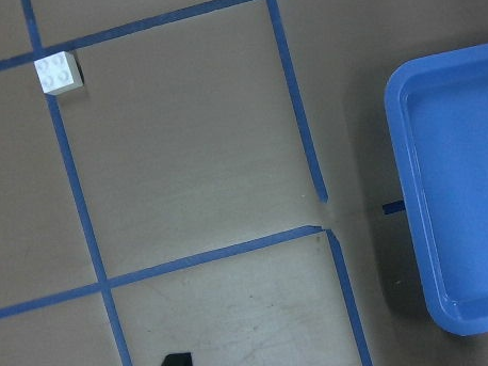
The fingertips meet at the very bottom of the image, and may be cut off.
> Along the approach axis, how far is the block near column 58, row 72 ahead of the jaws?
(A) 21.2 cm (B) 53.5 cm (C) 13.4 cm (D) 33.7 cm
(D) 33.7 cm
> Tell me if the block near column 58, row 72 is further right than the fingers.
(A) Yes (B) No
(B) No
